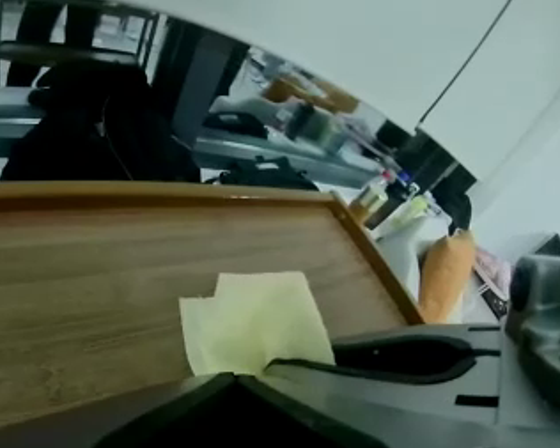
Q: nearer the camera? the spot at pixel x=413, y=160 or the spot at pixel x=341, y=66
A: The spot at pixel x=341, y=66
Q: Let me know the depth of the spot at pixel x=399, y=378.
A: 8.7 cm
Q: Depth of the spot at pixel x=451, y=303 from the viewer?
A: 89.3 cm
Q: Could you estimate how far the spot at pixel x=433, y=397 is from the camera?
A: 7.4 cm
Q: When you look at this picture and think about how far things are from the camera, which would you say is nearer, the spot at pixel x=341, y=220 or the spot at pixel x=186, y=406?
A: The spot at pixel x=186, y=406
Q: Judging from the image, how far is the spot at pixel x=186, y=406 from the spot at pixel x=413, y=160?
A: 193.7 cm
